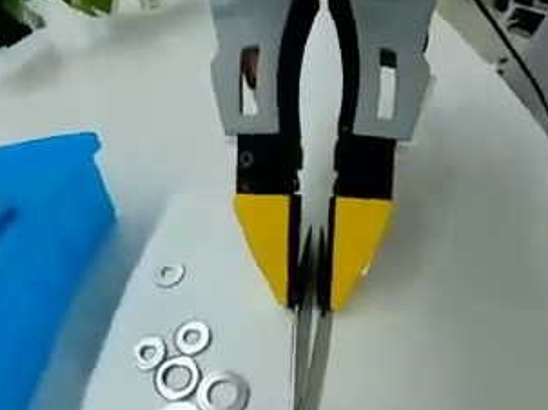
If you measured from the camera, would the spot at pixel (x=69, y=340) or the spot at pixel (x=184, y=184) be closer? It looks like the spot at pixel (x=69, y=340) is nearer.
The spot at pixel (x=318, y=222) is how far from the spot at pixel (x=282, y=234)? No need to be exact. Approximately 5 cm.
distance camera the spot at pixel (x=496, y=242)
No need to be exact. Approximately 17 cm.
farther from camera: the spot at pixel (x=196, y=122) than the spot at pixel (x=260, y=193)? Yes
